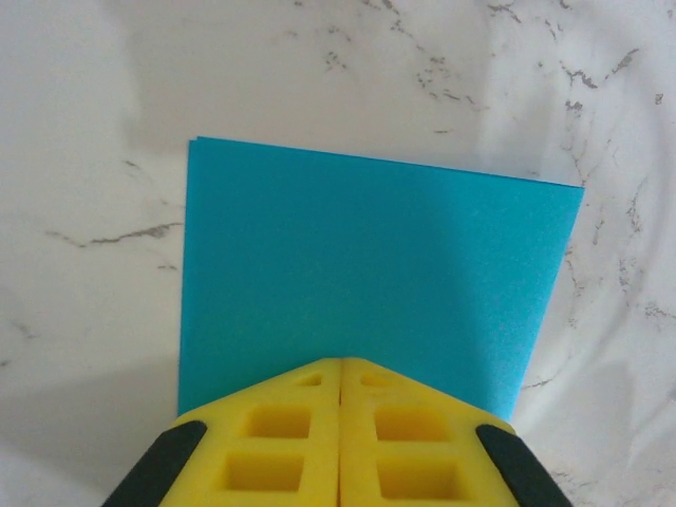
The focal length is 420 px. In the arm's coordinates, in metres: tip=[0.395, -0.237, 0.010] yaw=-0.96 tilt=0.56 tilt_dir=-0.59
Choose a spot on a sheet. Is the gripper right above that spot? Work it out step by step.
Sheet: pixel (381, 275)
Spot straight below the gripper: (340, 380)
Gap right in the image ≈ 0.007 m
Gap up in the image ≈ 0.026 m
Image right, in the arm's axes = (cos(yaw), sin(yaw)) = (cos(-0.96), sin(-0.96)) = (0.574, -0.819)
Image up, in the arm's axes = (-sin(yaw), cos(yaw)) = (0.819, 0.574)
Move = gap right × image right + gap up × image up = 0.007 × (0.574, -0.819) + 0.026 × (0.819, 0.574) = (0.025, 0.009) m
Target = tip + move = (0.395, -0.237) + (0.025, 0.009) = (0.420, -0.228) m
Distance to move = √(0.025² + 0.009²) = 0.027 m
Lined up (within 0.02 m)? 0.027 ≥ 0.02, so no
